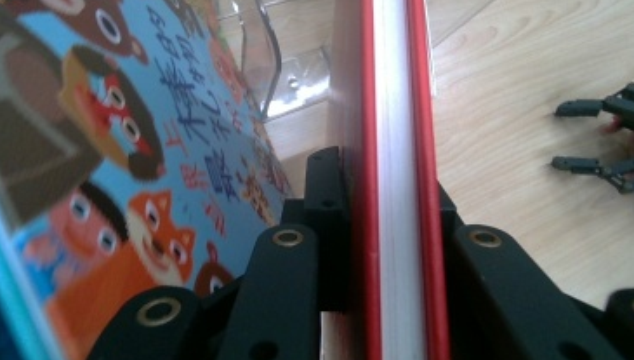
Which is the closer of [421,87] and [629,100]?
[421,87]

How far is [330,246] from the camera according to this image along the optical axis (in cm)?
8.4

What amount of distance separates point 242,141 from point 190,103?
6.2 cm

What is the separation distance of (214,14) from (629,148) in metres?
0.471

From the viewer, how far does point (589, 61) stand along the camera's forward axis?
0.434m

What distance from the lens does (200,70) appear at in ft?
0.695

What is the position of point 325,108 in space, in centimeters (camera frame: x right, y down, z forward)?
(0.8, -6.6, 34.6)

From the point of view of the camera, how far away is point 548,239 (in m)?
0.389

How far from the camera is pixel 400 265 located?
67 mm

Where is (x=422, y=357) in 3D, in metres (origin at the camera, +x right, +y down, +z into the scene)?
(0.018, 0.030, 0.064)

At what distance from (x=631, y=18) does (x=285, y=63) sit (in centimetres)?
44.9

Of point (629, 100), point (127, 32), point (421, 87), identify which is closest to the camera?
point (421, 87)

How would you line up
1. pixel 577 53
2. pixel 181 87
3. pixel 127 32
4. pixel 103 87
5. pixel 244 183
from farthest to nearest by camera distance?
pixel 577 53 → pixel 244 183 → pixel 181 87 → pixel 127 32 → pixel 103 87

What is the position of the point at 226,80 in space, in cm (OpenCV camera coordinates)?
(-6.2, -6.8, 26.1)

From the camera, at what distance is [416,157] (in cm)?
7.2

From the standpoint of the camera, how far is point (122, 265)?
89mm

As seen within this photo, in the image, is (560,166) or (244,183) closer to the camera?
(244,183)

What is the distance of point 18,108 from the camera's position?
7.8 centimetres

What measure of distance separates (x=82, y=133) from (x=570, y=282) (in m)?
0.455

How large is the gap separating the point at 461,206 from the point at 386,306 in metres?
0.330

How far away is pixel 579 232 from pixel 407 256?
428 mm

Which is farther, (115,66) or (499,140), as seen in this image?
(499,140)

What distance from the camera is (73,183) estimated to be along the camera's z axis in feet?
0.276
